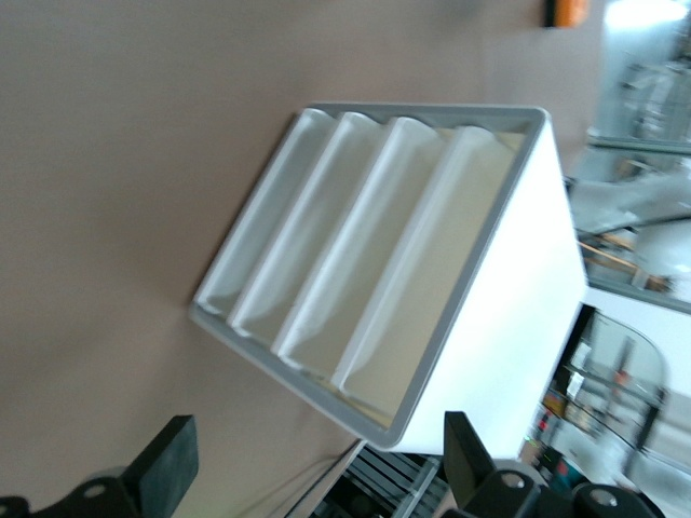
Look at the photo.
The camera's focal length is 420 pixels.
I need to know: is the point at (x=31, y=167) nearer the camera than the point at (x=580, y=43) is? yes
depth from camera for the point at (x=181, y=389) It's roughly 18.8 inches from the lens.
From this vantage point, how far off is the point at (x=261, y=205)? Depth: 18.5 inches.
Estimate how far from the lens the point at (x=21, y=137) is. It's about 12.3 inches away.
